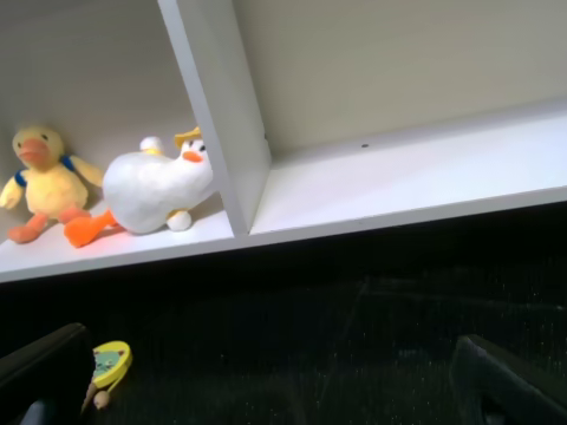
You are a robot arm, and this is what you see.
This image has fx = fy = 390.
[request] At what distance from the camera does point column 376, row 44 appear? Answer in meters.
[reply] ~0.427 m.
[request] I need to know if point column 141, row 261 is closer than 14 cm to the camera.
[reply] No.
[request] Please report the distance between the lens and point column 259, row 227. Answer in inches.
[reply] ~13.0 in.
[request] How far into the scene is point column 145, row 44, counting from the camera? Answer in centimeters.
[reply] ~41.0 cm.
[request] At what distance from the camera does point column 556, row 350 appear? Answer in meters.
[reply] ~0.264 m.
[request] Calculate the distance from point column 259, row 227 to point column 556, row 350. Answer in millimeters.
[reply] ~232 mm.
